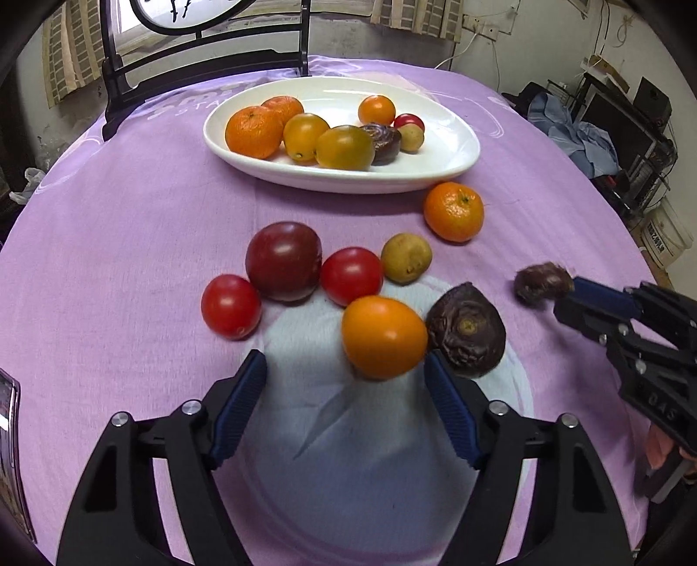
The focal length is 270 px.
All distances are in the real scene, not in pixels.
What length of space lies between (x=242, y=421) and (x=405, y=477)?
0.07 metres

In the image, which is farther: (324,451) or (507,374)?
(507,374)

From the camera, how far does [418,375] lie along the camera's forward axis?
0.12 metres

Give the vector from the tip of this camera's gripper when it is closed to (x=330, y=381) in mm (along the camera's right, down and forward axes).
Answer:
(-6, 9, -11)

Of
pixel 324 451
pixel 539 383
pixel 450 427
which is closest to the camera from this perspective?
pixel 450 427

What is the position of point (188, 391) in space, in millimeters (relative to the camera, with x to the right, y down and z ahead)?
(-76, 51, 108)

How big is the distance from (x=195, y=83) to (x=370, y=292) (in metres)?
0.47

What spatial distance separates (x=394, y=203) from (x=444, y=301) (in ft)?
0.30

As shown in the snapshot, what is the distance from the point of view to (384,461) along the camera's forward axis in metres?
0.10

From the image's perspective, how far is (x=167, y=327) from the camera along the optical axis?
0.405 feet

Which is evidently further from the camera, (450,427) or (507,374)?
(507,374)

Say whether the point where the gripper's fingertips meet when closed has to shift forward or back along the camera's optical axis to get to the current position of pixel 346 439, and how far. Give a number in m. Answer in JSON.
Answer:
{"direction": "back", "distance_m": 0.025}

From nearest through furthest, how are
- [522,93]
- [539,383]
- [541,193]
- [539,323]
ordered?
[539,383] → [539,323] → [541,193] → [522,93]

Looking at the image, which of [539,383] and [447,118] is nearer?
[539,383]

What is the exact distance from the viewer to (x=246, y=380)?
9.1cm

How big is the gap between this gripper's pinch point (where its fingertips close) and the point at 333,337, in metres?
0.01

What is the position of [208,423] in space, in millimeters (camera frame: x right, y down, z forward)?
(-42, 42, 67)

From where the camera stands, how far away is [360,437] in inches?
4.18

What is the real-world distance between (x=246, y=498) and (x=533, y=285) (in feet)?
0.62

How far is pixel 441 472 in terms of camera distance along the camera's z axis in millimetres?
97

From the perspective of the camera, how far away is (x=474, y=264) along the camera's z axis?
16.4cm

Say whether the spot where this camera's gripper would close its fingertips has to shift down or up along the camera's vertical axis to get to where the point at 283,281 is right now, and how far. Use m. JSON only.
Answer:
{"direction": "up", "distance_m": 0.037}

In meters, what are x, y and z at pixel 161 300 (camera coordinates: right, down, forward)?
(-0.107, 0.008, 0.131)

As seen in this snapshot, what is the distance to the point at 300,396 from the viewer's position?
0.11 m

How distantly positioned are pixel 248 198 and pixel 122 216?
0.12 metres

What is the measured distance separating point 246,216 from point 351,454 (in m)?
0.15

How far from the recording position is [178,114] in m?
0.26
